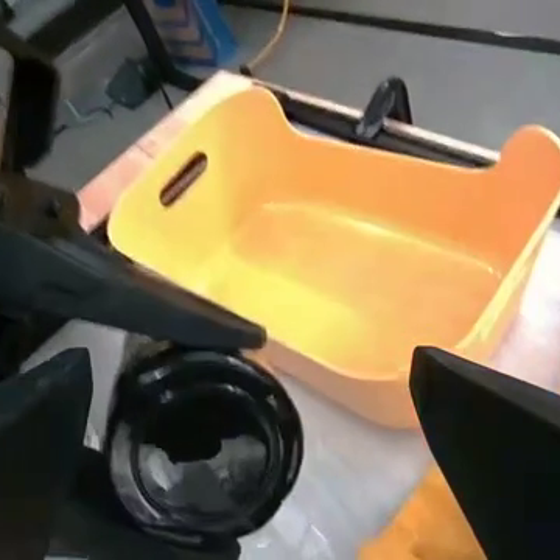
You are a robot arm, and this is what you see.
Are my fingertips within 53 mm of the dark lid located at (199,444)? Yes
